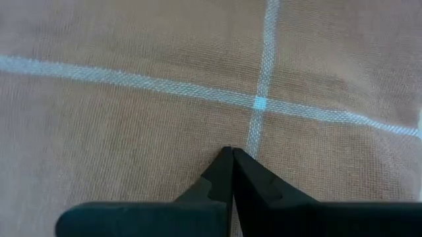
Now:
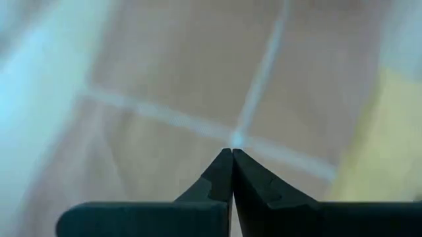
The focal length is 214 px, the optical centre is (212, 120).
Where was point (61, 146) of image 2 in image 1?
out of view
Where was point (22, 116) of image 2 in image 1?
out of view
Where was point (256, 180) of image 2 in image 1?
on the gripper
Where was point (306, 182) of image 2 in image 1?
out of view
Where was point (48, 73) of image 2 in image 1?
out of view
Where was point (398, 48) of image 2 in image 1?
out of view
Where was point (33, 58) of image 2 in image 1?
out of view
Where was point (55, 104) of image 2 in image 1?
out of view
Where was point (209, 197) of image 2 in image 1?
on the gripper
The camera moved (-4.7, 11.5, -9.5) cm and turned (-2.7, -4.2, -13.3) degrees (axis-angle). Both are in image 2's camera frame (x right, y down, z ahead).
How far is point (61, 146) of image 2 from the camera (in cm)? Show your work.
Match in image 1: out of view, so can't triangulate
Estimated depth ≈ 19.2 cm
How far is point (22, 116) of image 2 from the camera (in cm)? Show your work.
Match in image 1: out of view, so can't triangulate
Estimated depth ≈ 19.2 cm
